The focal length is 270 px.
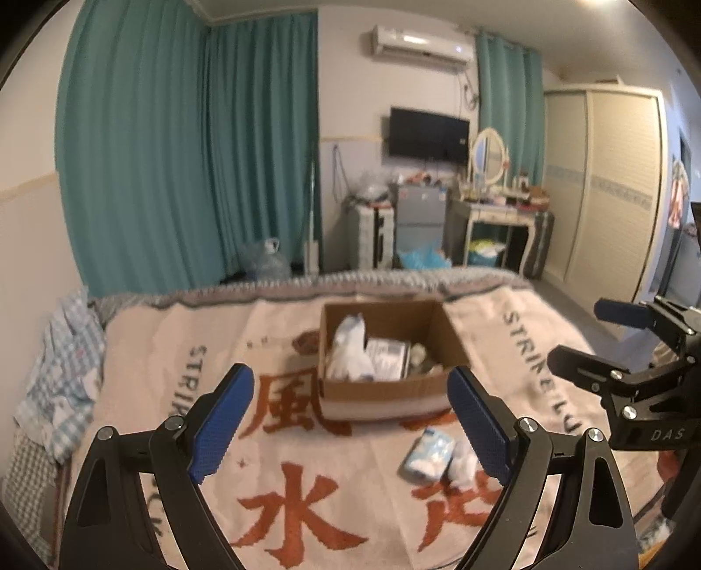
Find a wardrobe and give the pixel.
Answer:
(605, 189)

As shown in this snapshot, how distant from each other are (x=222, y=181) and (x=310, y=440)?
7.098ft

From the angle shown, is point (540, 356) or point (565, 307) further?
point (565, 307)

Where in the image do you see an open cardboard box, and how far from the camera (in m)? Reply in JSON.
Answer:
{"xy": [381, 393], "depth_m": 0.342}

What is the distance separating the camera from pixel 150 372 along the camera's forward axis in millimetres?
437

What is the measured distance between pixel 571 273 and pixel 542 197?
2.513ft

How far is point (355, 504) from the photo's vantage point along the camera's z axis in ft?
0.896

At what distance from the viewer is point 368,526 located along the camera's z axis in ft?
0.797

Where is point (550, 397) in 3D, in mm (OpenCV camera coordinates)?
(379, 191, 375)

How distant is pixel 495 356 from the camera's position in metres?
0.486

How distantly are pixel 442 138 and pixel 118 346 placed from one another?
2428mm

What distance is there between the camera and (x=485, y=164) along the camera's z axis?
201.6 cm

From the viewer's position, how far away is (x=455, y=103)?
1799mm

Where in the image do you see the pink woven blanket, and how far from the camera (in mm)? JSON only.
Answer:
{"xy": [175, 351], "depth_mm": 502}

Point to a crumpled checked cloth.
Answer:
[66, 377]

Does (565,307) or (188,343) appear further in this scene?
(565,307)

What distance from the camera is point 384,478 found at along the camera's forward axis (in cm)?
30.3

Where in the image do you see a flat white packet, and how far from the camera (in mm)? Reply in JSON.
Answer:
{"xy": [388, 360], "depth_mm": 431}

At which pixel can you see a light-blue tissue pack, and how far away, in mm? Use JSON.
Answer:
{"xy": [427, 456], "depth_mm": 304}

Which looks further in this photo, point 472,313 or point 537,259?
point 537,259

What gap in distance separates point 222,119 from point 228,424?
2373 millimetres

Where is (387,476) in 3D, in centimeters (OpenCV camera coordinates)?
(5.3, 24.6, 30.5)

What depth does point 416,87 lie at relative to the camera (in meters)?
1.724
